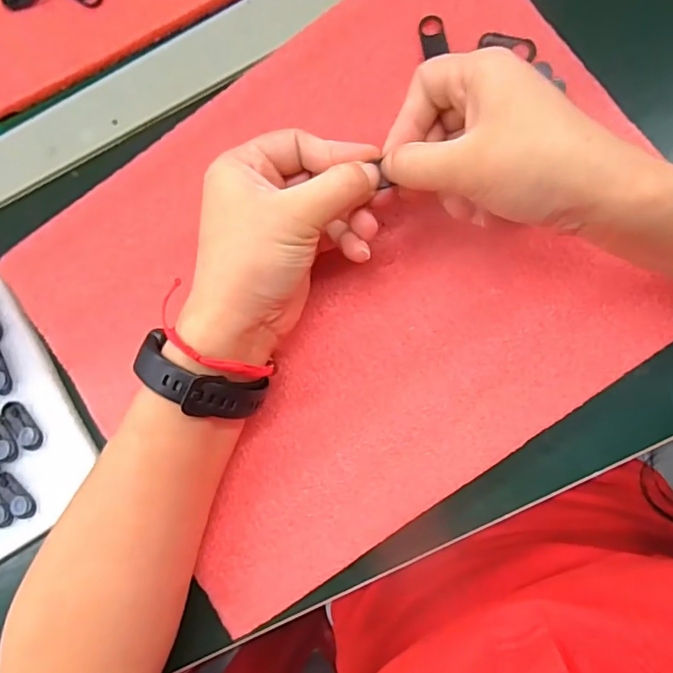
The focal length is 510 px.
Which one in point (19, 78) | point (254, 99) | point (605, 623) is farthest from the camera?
point (19, 78)

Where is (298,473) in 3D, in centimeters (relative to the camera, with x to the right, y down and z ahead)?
(-1.9, 7.6, 28.0)

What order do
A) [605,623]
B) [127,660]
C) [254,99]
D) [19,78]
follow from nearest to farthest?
1. [605,623]
2. [127,660]
3. [254,99]
4. [19,78]

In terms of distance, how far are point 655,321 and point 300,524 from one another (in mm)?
217

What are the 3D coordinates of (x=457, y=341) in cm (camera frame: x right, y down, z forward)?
(6.6, 0.3, 26.9)

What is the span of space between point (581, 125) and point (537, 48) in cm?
11.2

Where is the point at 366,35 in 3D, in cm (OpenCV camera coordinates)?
(1.8, -16.6, 29.2)

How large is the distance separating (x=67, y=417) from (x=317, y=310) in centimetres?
15.8

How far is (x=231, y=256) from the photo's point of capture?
0.226 meters

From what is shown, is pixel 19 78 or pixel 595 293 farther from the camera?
pixel 19 78

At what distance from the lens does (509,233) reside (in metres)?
0.267

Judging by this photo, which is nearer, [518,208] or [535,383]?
[518,208]

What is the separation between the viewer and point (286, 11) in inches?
12.59

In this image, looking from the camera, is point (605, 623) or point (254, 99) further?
point (254, 99)

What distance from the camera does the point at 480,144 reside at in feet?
0.664

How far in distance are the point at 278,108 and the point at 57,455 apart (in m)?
0.236

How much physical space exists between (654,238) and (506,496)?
0.485 feet

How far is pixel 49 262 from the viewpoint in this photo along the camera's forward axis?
324 mm

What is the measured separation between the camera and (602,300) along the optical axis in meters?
0.256

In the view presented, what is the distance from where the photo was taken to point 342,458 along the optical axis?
0.903ft

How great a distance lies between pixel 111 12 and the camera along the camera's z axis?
1.121 ft

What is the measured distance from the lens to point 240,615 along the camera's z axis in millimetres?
279

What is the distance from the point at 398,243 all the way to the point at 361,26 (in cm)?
12.3
